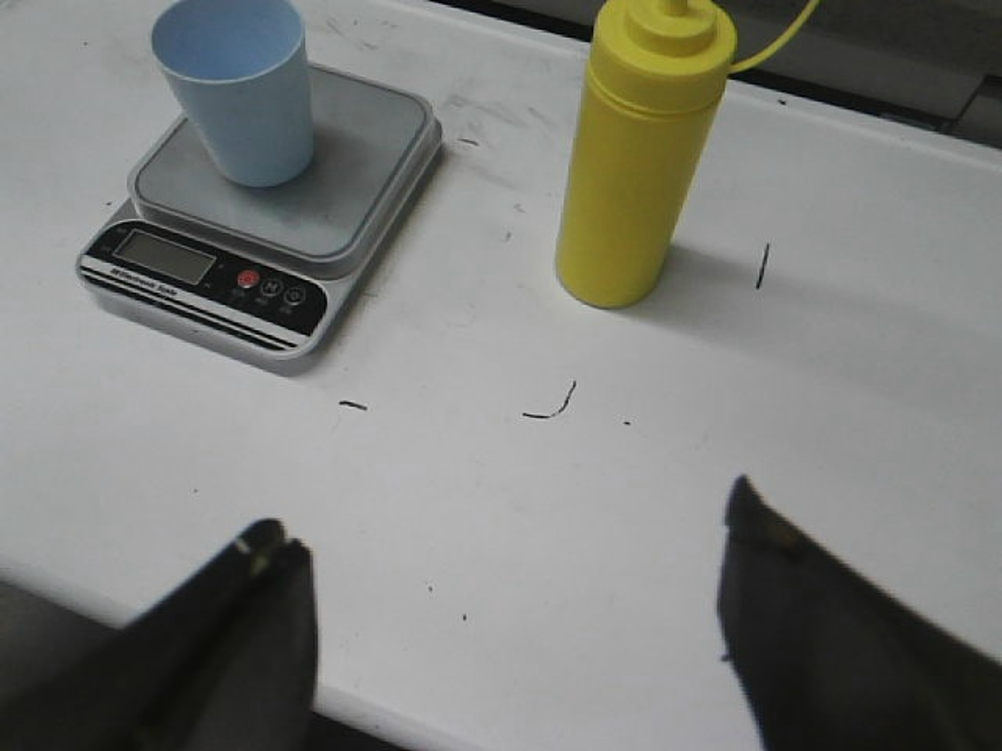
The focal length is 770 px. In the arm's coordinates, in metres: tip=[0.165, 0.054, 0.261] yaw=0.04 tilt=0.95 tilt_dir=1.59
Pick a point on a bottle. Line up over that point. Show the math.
Bottle: at (663, 53)
Going straight down, the gripper lands: below the image
Gap right in the image ≈ 0.069 m
Gap up in the image ≈ 0.242 m
Image right, in the arm's axes = (cos(yaw), sin(yaw)) = (cos(0.04), sin(0.04)) = (0.999, 0.040)
Image up, in the arm's axes = (-sin(yaw), cos(yaw)) = (-0.040, 0.999)
Move = gap right × image right + gap up × image up = 0.069 × (0.999, 0.040) + 0.242 × (-0.040, 0.999) = (0.059, 0.245) m
Goal = tip + move = (0.165, 0.054) + (0.059, 0.245) = (0.224, 0.299) m
Distance to move = √(0.059² + 0.245²) = 0.252 m
Already lined up (within 0.02 m)? 0.252 ≥ 0.02, so no
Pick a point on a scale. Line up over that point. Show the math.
Scale: at (248, 273)
Going straight down, the gripper lands: below the image
Gap right in the image ≈ -0.137 m
Gap up in the image ≈ 0.242 m
Image right, in the arm's axes = (cos(yaw), sin(yaw)) = (cos(0.04), sin(0.04)) = (0.999, 0.040)
Image up, in the arm's axes = (-sin(yaw), cos(yaw)) = (-0.040, 0.999)
Move = gap right × image right + gap up × image up = -0.137 × (0.999, 0.040) + 0.242 × (-0.040, 0.999) = (-0.147, 0.236) m
Goal = tip + move = (0.165, 0.054) + (-0.147, 0.236) = (0.018, 0.290) m
Distance to move = √((-0.147)² + 0.236²) = 0.278 m
Already lined up (within 0.02 m)? 0.278 ≥ 0.02, so no
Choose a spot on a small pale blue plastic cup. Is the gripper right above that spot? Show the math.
Small pale blue plastic cup: at (230, 55)
Going straight down, the gripper lands: below the image
Gap right in the image ≈ -0.141 m
Gap up in the image ≈ 0.329 m
Image right, in the arm's axes = (cos(yaw), sin(yaw)) = (cos(0.04), sin(0.04)) = (0.999, 0.040)
Image up, in the arm's axes = (-sin(yaw), cos(yaw)) = (-0.040, 0.999)
Move = gap right × image right + gap up × image up = -0.141 × (0.999, 0.040) + 0.329 × (-0.040, 0.999) = (-0.154, 0.323) m
Goal = tip + move = (0.165, 0.054) + (-0.154, 0.323) = (0.011, 0.377) m
Distance to move = √((-0.154)² + 0.323²) = 0.358 m
Lined up (within 0.02 m)? 0.358 ≥ 0.02, so no
